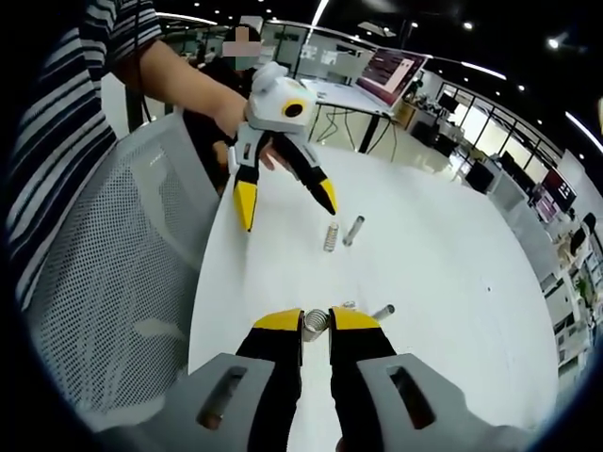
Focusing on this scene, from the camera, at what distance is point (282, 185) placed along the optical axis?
1.286 ft

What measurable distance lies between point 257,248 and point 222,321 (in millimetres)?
117

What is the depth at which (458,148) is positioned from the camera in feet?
12.811

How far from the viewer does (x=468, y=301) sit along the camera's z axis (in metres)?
0.285

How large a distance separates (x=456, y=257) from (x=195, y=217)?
0.531 m

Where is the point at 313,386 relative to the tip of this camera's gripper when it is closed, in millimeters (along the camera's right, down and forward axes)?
(0, 117, 39)

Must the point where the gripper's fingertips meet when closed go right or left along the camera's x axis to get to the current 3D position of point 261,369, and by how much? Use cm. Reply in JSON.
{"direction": "left", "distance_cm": 1.9}

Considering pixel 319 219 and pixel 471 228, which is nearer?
pixel 319 219

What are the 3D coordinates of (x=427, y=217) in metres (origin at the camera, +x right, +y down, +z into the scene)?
(0.301, -0.017, 0.447)

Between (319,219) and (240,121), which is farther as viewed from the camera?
(319,219)

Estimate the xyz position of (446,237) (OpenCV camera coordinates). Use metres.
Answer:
(0.337, 0.035, 0.409)

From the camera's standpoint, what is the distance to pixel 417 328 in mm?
236

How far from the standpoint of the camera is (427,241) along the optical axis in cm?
37.9

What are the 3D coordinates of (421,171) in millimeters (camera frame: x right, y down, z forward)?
(421, -195, 648)

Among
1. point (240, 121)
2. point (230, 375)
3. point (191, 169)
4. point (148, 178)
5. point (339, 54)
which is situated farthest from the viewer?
point (339, 54)

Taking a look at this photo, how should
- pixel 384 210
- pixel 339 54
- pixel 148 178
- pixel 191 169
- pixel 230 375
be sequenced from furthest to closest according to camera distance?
1. pixel 339 54
2. pixel 384 210
3. pixel 191 169
4. pixel 148 178
5. pixel 230 375

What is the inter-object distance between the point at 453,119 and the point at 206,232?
5846mm

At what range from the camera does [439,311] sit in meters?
0.262

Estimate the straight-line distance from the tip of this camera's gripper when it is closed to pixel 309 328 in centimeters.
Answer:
1.4

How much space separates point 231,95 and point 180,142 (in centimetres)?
9.9

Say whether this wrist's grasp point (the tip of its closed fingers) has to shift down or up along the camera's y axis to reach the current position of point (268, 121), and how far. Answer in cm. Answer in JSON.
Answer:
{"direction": "up", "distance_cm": 18.2}

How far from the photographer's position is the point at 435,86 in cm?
365.7

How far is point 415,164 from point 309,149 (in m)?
3.187

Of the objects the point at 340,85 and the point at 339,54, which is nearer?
the point at 340,85

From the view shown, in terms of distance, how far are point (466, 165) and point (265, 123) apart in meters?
5.390

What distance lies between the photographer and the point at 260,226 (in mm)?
307

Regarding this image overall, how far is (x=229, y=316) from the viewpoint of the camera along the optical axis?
0.202 meters
